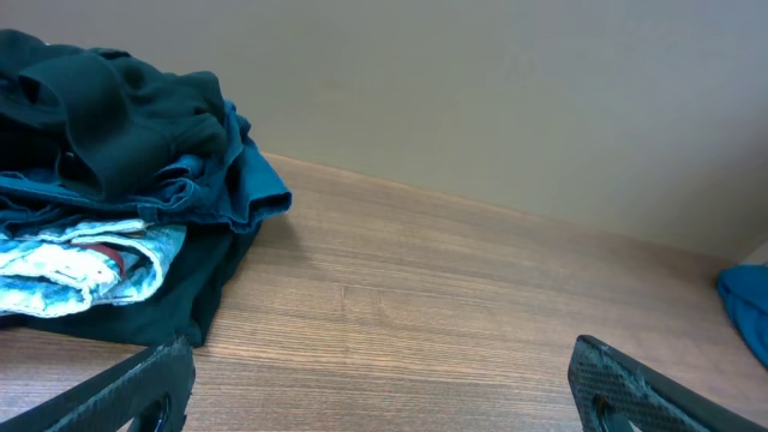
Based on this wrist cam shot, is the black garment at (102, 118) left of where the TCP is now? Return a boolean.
True
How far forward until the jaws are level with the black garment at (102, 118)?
Still 18.0 centimeters.
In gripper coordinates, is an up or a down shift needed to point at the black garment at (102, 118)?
Go up.
